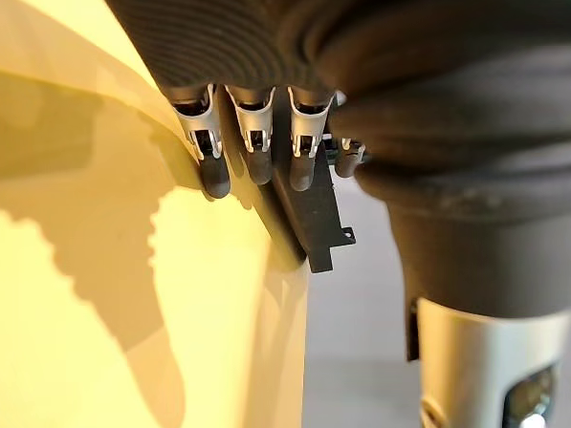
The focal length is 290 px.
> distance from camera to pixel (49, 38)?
6.8 cm
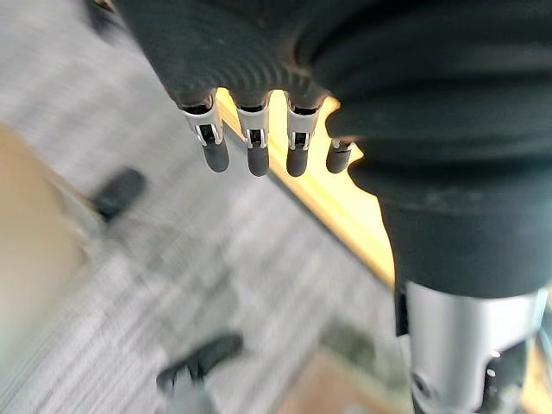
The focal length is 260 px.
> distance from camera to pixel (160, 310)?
54.5 cm
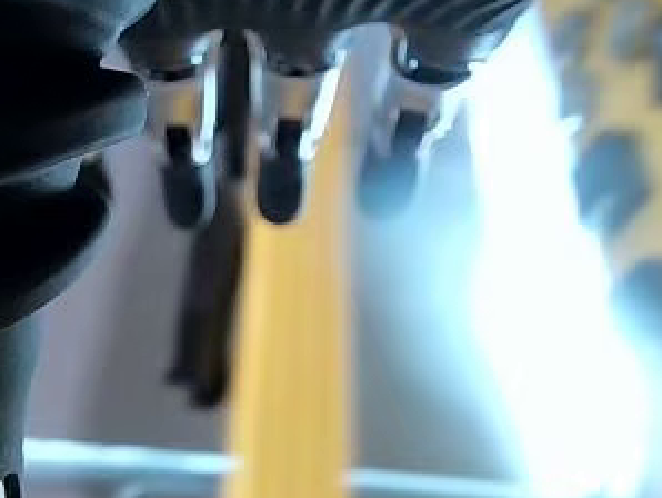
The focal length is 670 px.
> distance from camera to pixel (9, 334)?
6.2 cm
